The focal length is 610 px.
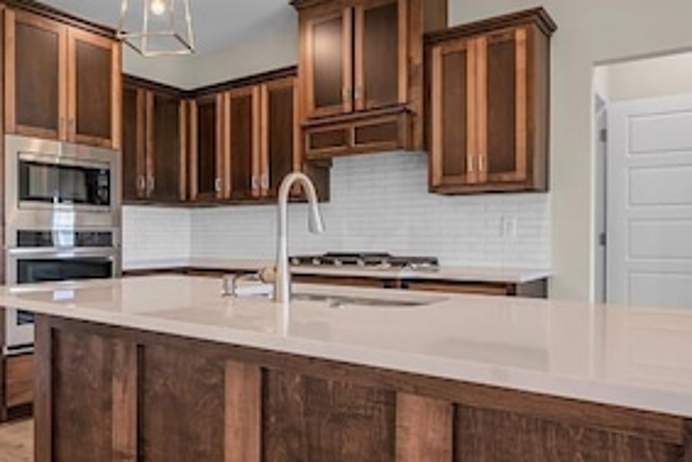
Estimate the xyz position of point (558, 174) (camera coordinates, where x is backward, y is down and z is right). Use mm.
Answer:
(-3874, -334, 1261)

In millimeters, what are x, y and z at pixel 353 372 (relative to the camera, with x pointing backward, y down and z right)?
(-1446, 338, 8)

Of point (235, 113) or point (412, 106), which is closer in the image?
point (412, 106)

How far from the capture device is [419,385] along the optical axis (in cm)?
134

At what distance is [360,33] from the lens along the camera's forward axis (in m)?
4.06

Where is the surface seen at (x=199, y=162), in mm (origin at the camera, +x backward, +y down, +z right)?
(-5064, -572, -1269)

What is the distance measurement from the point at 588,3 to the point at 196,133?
302 cm

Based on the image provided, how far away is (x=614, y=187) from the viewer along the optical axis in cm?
472

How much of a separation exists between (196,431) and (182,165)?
3.65 meters

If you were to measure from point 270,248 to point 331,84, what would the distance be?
156 cm

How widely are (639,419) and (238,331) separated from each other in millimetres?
800

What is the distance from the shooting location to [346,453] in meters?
1.48

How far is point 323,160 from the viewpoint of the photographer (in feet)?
14.9

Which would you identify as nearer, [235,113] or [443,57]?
[443,57]

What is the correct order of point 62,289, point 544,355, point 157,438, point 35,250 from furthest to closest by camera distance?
point 35,250, point 62,289, point 157,438, point 544,355

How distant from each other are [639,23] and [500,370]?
3.28 metres

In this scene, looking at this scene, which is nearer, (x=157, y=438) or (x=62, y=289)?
(x=157, y=438)

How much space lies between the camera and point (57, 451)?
226 centimetres

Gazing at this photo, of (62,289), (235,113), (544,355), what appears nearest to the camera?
(544,355)

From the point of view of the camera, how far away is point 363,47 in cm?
405

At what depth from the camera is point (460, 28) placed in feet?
12.6

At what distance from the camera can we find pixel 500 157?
3750 millimetres

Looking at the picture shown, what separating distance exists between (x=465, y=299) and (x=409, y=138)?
83.9 inches
